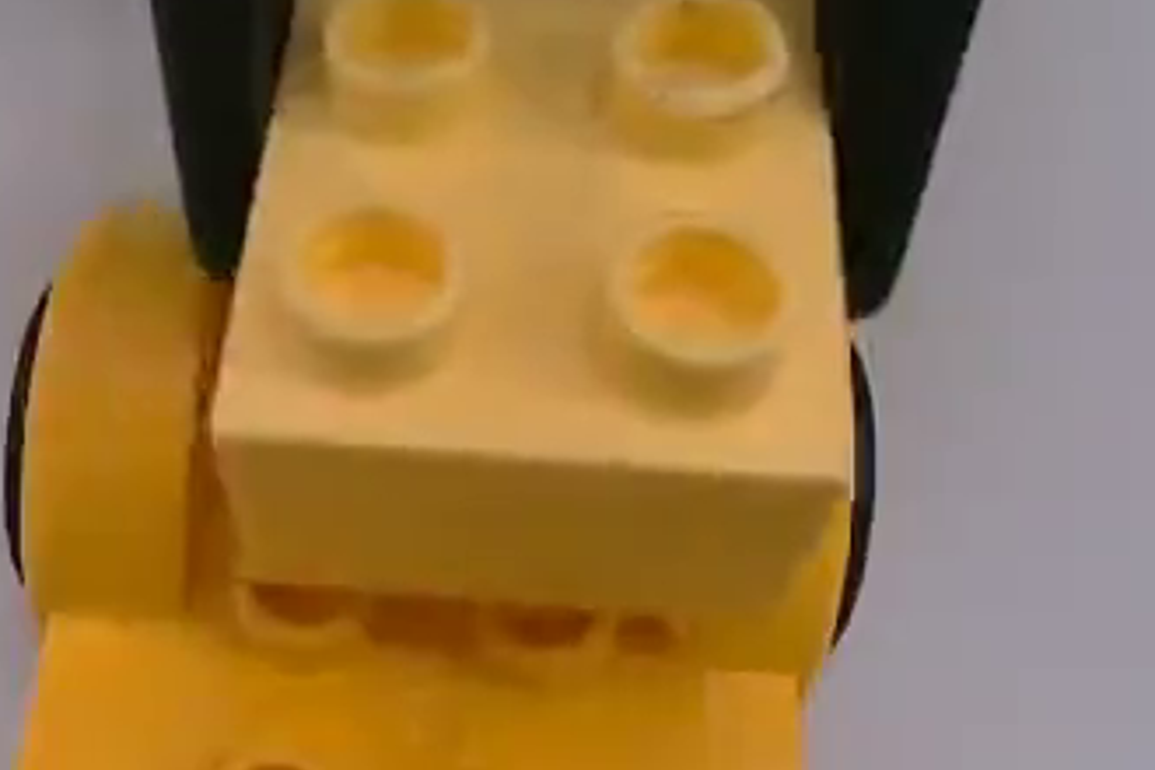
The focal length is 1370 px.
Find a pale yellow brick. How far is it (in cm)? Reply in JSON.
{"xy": [540, 194], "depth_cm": 7.7}
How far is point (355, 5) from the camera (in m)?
0.081
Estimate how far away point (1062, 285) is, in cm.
13.7
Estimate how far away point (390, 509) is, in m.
0.074
